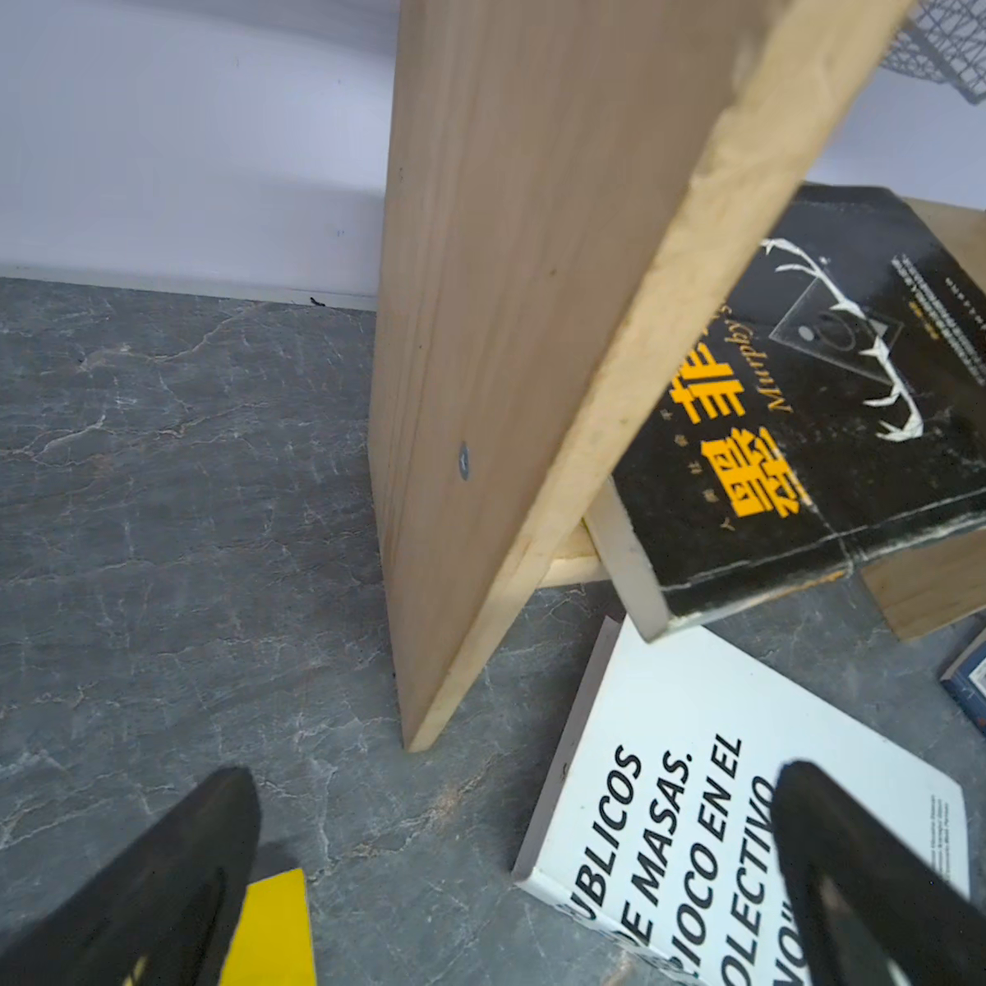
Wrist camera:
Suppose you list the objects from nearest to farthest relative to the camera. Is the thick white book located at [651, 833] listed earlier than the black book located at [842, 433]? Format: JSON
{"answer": "no"}
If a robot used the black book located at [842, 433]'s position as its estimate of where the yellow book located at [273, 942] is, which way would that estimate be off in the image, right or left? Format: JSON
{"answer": "right"}
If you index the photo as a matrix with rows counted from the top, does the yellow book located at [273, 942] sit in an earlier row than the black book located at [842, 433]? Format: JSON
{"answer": "no"}
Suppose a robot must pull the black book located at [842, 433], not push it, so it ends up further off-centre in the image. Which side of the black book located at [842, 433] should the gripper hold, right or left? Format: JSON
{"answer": "right"}
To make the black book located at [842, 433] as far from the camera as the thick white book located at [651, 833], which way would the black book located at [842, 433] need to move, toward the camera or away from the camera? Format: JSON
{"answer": "away from the camera"}
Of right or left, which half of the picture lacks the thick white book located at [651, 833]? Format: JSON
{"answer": "left"}
